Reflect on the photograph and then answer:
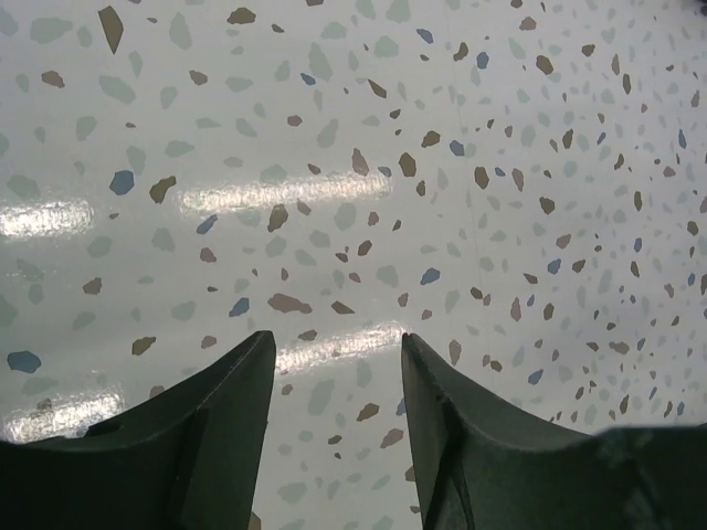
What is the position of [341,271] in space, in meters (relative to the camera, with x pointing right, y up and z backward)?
(-0.014, -0.002, -0.312)

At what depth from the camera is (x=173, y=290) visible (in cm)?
26.8

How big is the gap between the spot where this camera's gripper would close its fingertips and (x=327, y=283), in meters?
0.16

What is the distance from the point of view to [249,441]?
11.1 centimetres

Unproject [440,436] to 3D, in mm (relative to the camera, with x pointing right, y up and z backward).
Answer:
(15, -32, -82)

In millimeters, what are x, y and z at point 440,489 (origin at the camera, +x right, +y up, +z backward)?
(15, -43, -83)

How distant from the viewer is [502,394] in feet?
1.23

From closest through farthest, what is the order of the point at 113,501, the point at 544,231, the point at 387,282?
the point at 113,501
the point at 387,282
the point at 544,231

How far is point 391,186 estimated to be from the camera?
327 millimetres

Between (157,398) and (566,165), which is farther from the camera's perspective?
(566,165)

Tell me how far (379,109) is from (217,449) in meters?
0.29

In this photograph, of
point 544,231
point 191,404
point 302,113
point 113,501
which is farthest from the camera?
point 544,231

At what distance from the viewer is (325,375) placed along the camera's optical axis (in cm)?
30.8

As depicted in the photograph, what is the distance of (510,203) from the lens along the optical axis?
1.226 ft

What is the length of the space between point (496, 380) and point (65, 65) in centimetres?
37.8

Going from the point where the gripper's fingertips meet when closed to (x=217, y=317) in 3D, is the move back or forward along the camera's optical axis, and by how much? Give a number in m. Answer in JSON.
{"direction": "forward", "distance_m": 0.130}

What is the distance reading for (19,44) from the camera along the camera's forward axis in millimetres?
235

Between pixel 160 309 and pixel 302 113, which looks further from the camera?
pixel 302 113

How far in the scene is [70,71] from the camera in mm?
244

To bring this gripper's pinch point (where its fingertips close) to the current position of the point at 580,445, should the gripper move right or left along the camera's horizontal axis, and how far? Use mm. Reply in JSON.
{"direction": "right", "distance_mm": 28}

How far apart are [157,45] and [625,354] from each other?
1.604 ft

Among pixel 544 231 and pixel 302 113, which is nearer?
pixel 302 113

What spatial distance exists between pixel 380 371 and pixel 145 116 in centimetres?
23.4

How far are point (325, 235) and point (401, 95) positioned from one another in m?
0.12

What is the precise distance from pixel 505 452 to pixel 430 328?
0.979 feet

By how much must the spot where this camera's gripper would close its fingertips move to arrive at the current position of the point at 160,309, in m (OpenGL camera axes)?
(-0.115, -0.001, -0.116)

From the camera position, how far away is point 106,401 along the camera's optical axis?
0.25 m
